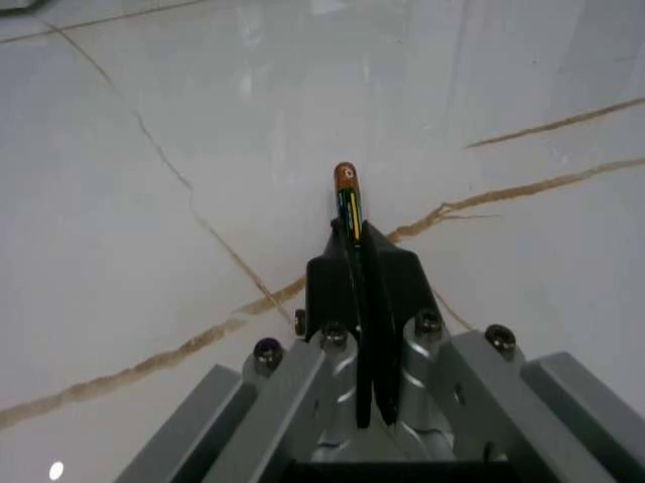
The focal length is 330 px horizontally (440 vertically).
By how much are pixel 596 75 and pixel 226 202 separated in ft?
0.675

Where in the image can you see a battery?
(346, 190)

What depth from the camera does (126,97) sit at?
19.7 centimetres

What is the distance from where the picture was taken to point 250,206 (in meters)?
0.141

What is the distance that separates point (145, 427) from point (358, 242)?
84mm

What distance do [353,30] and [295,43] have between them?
0.042 m

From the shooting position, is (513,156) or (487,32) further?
(487,32)

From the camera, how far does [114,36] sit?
0.247 m

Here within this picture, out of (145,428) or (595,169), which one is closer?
(145,428)

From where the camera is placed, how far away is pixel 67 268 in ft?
0.421

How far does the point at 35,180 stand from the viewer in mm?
159

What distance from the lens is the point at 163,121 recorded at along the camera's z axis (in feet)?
0.591

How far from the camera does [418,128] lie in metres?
0.163

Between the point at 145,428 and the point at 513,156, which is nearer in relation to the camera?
the point at 145,428

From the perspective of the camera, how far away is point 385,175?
14.6cm

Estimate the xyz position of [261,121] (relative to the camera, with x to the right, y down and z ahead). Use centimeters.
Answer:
(-3.2, -4.9, 17.5)

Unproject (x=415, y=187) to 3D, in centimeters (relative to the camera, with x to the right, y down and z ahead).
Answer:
(4.1, -1.8, 14.1)

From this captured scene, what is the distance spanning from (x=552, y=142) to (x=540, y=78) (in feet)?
0.154
